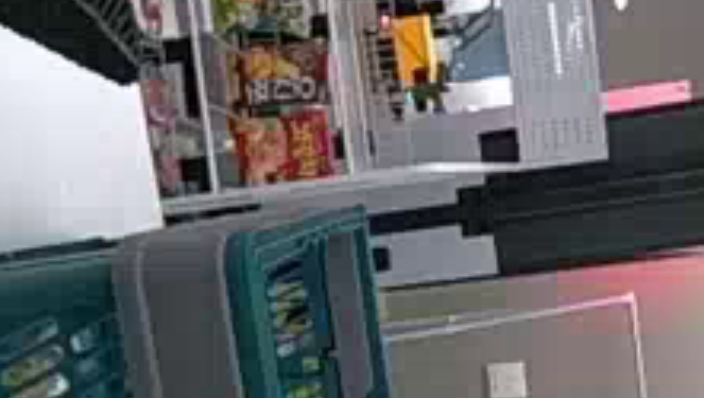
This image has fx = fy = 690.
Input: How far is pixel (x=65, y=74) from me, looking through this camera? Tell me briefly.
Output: Along the camera's viewing axis, pixel (x=65, y=74) is 65.8 cm out.
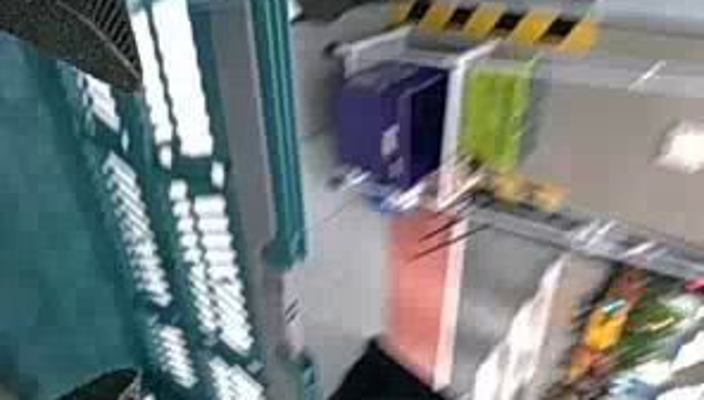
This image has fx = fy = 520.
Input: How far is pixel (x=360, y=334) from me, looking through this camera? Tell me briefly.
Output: Along the camera's viewing axis, pixel (x=360, y=334) is 287.2 cm out.
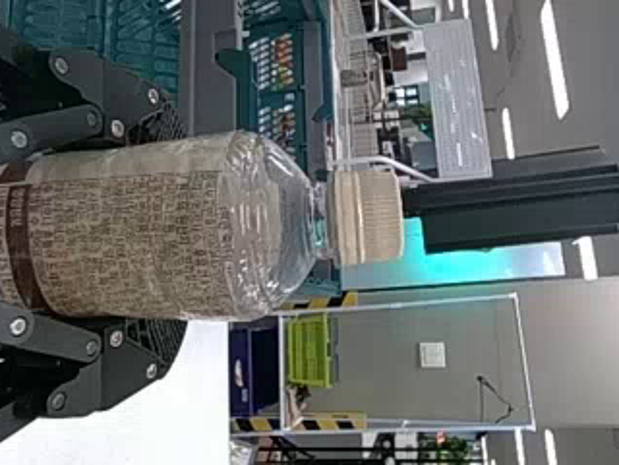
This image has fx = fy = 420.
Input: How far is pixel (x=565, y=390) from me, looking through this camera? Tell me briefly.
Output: Along the camera's viewing axis, pixel (x=565, y=390) is 191.1 cm out.
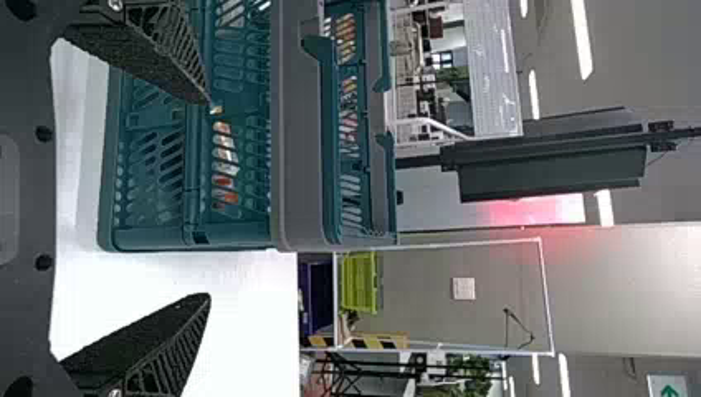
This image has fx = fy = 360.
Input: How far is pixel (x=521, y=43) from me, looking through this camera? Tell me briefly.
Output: Along the camera's viewing axis, pixel (x=521, y=43) is 620.8 cm out.
